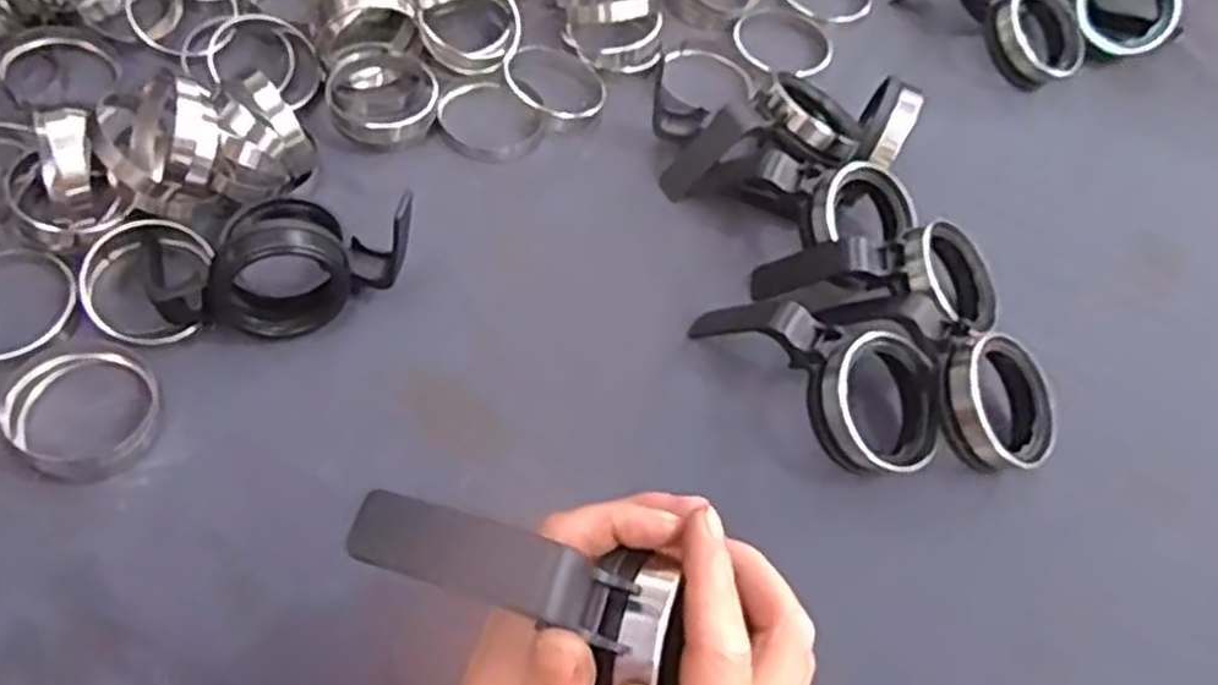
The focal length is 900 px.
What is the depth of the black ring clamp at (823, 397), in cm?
48.8
